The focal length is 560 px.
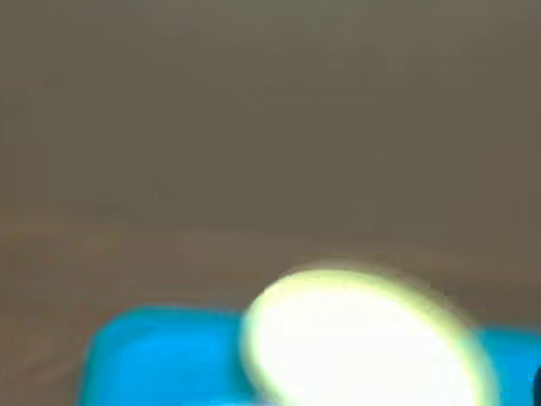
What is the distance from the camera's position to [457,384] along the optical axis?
1.428ft

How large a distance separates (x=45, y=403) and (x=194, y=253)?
246mm

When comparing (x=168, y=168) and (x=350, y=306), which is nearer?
(x=350, y=306)

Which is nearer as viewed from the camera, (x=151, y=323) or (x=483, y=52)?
(x=151, y=323)

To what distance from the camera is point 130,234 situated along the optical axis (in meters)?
0.60

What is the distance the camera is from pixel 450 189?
71.7cm

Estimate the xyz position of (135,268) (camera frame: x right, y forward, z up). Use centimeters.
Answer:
(-12.8, 53.7, -6.2)

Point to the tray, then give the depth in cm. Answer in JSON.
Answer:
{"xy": [152, 370], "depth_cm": 40.9}

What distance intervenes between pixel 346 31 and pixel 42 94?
1.082 ft

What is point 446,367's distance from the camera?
1.479 ft

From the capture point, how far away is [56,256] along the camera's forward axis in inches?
20.88

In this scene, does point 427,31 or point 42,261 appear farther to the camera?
point 427,31

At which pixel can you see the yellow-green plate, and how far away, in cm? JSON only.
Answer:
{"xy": [360, 356], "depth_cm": 45.7}

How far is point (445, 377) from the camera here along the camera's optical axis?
1.453 ft

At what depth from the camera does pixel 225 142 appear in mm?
632

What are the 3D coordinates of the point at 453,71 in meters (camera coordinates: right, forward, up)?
(0.215, 0.654, 0.155)

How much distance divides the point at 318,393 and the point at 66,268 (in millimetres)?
257

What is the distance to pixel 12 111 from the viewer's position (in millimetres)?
572

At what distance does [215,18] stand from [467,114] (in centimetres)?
32.7
